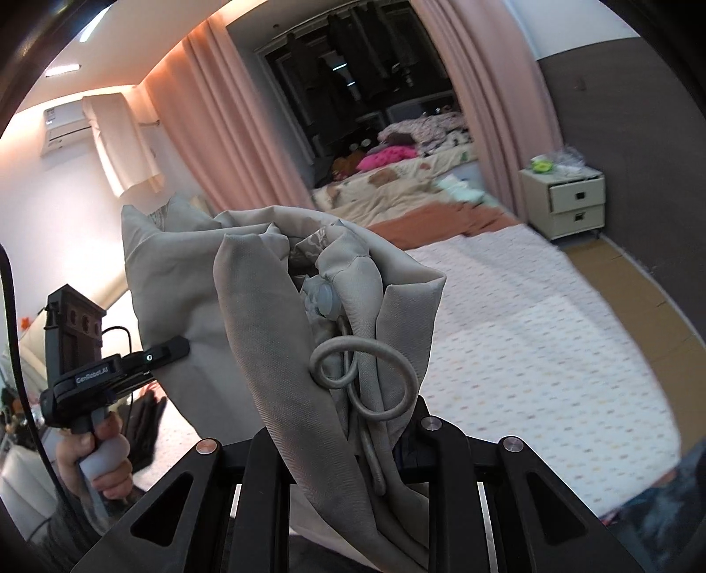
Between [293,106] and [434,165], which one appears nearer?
[434,165]

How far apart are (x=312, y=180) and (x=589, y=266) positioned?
2061 mm

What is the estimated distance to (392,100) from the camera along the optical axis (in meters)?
2.02

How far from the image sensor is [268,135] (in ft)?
4.83

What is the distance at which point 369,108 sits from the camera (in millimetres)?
2088

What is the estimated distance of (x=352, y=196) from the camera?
68.79 inches

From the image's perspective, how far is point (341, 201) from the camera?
1.77 m

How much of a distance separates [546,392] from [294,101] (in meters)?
3.02

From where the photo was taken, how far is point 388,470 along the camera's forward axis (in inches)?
2.79

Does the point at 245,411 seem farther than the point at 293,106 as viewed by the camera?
No

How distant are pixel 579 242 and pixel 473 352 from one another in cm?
139.8

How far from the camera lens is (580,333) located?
0.40 meters

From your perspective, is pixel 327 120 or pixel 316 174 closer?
pixel 327 120

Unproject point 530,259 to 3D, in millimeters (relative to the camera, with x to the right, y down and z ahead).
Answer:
(483, -123, 638)

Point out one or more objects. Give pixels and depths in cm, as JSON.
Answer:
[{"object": "jacket", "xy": [264, 308], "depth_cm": 6.8}, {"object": "bedside cabinet", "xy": [565, 202], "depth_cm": 103.5}]

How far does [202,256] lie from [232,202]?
1.97m

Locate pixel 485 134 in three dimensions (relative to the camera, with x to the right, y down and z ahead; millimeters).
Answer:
(757, -1001, 1244)

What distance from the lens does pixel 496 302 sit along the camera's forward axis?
1.889 ft
